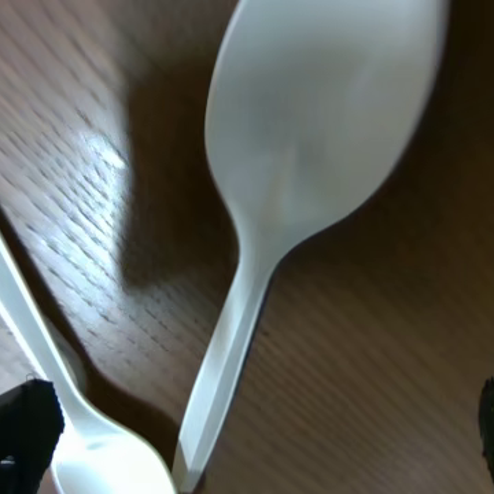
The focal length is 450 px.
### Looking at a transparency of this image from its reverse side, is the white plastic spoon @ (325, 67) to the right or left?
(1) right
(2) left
2

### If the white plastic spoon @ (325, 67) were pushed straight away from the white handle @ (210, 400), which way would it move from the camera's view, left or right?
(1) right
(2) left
1

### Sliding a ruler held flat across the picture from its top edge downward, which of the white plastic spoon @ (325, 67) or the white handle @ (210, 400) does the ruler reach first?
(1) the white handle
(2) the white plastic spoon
2

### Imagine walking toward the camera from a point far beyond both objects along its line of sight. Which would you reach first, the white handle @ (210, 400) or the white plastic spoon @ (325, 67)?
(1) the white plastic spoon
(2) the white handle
2

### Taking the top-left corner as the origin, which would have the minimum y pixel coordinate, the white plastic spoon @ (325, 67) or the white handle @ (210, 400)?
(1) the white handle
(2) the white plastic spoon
2

